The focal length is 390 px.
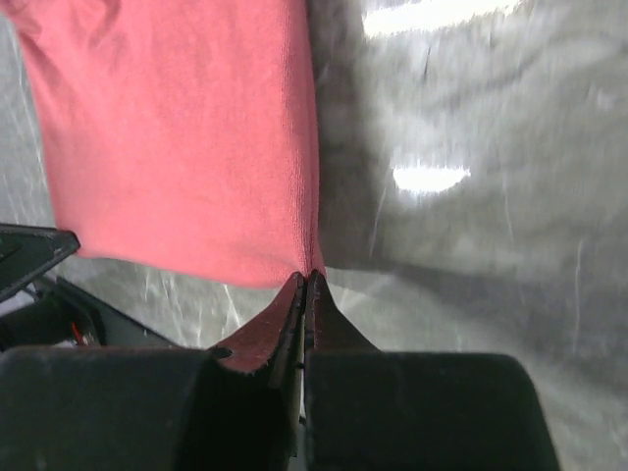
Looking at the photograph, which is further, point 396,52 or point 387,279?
point 387,279

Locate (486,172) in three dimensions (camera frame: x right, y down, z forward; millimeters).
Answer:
(51, -19, 120)

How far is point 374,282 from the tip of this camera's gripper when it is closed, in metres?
0.03

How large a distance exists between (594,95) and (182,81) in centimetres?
16.6

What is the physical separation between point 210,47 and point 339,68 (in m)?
0.06

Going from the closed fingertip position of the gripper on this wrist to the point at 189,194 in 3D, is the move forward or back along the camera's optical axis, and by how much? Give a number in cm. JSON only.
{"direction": "forward", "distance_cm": 6.0}

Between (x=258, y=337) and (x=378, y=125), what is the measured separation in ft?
0.29

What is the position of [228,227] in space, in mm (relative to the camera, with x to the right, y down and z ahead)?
(-48, -3, 197)

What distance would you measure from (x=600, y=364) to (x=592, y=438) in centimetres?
3.0

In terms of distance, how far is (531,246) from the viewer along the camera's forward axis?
119mm

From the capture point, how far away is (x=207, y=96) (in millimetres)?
175

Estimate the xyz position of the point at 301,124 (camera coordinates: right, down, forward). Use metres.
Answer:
(-0.008, -0.042, 0.148)

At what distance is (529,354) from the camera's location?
132mm

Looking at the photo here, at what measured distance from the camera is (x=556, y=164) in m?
0.11

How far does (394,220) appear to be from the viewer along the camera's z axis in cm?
14.7

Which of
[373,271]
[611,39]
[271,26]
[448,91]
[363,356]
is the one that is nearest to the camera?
[363,356]

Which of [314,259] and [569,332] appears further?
[314,259]

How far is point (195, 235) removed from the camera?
21.8 centimetres

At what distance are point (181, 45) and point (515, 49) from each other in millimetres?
143

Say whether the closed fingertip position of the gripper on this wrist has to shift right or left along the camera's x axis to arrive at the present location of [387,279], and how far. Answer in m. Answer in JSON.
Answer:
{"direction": "right", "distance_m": 0.032}

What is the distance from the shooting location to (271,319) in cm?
9.7

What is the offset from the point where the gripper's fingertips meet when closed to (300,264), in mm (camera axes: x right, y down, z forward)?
(-4, -5, 15)

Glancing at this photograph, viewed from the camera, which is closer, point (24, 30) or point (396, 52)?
point (396, 52)

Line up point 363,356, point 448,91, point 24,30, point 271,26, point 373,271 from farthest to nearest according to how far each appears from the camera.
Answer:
point 24,30 → point 373,271 → point 271,26 → point 448,91 → point 363,356

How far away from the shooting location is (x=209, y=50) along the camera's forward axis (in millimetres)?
166

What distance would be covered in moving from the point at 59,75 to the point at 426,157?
26.7 centimetres

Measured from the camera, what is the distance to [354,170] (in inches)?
5.93
